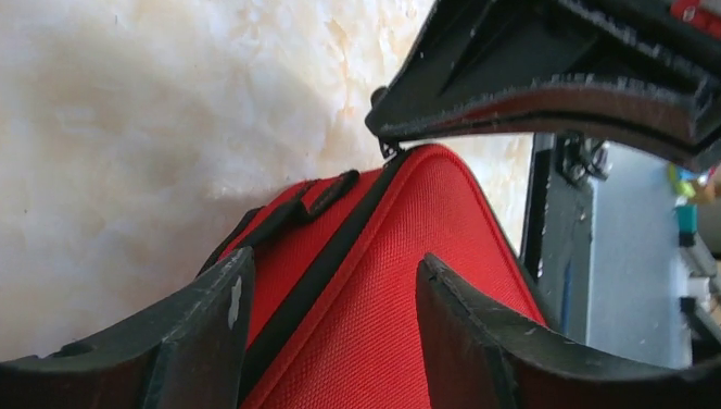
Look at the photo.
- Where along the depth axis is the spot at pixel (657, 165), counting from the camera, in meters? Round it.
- About 0.87 meters from the camera.
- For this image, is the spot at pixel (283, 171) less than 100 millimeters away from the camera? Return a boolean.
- false
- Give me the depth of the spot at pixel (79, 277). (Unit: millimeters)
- It's roughly 187 millimeters from the lens.
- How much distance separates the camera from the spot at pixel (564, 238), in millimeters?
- Looks like 540 millimeters.
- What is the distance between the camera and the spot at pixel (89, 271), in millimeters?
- The spot at pixel (89, 271) sits about 190 millimeters away.
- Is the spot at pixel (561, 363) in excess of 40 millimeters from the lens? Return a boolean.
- true
